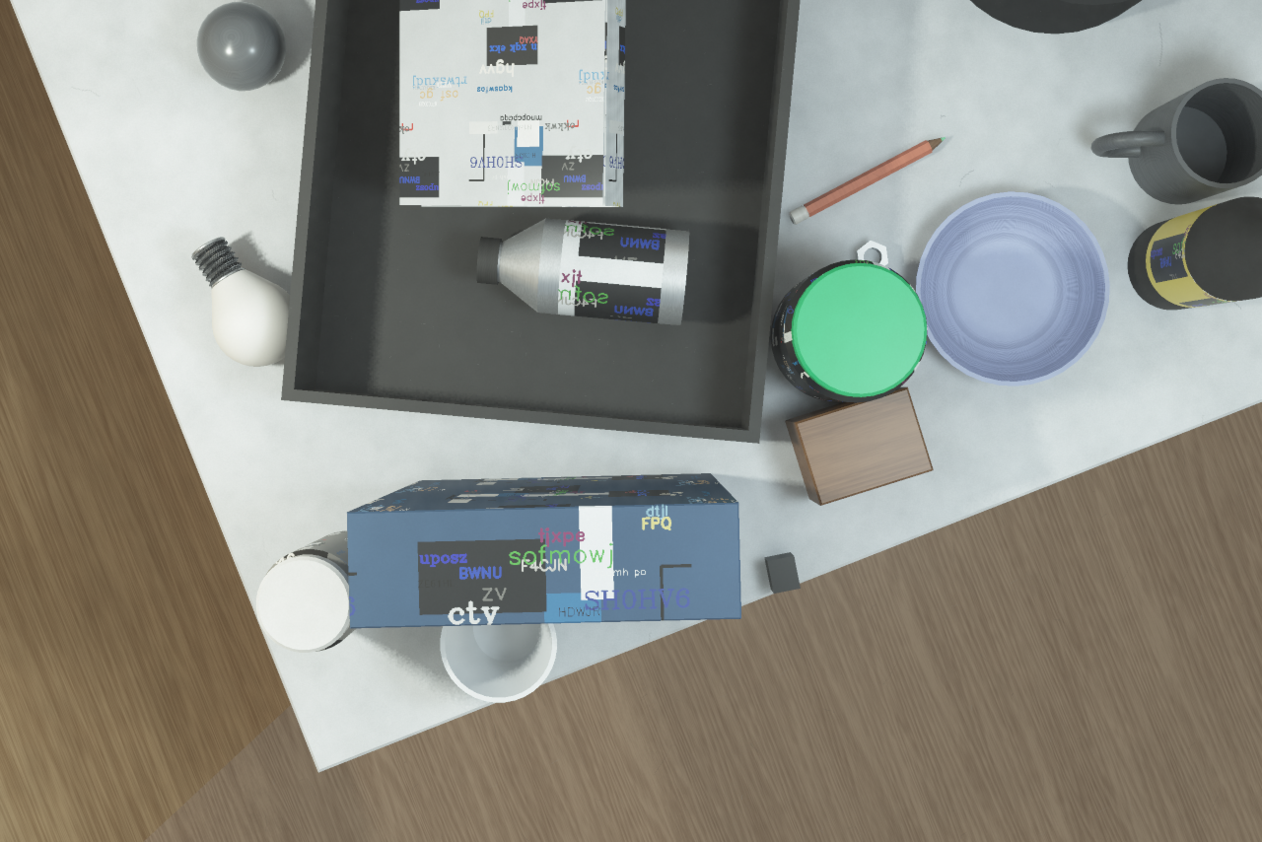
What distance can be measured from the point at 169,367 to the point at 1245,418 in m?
1.26

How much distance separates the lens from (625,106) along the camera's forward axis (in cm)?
110.7

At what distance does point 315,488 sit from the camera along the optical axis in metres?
1.11

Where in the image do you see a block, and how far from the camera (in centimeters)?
[859,447], 104.6 centimeters

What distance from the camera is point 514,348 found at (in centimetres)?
111.0

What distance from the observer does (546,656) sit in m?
1.06

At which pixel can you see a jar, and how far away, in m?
[849, 332], 0.988 m

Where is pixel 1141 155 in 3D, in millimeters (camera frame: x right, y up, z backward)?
(332, 173, -1083)

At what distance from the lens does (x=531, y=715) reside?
188.4 centimetres

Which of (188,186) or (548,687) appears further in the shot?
(548,687)

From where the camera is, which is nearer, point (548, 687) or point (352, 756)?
point (352, 756)

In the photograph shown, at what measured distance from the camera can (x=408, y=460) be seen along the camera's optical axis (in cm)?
111.5

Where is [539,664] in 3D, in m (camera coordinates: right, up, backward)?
(-0.059, -0.156, -1.067)

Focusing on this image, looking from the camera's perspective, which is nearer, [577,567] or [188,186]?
[577,567]

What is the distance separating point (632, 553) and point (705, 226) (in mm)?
348

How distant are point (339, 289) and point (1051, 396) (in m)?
0.48

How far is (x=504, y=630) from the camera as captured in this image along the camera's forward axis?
1.11 m

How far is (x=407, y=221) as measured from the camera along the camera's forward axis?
3.637ft

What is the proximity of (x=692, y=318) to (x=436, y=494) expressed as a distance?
245mm
